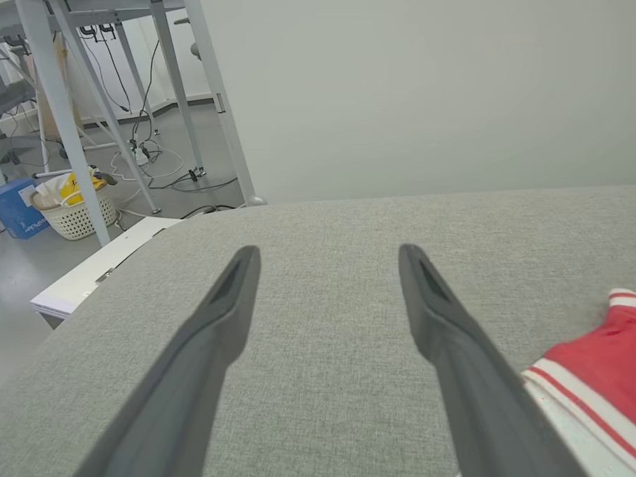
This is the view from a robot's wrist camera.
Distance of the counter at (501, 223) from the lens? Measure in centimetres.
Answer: about 31 centimetres
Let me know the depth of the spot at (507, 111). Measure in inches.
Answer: about 21 inches
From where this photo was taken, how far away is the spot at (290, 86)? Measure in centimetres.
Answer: about 58 centimetres
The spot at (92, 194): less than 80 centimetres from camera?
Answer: no
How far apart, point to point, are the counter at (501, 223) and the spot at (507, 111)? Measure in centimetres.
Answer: about 31 centimetres
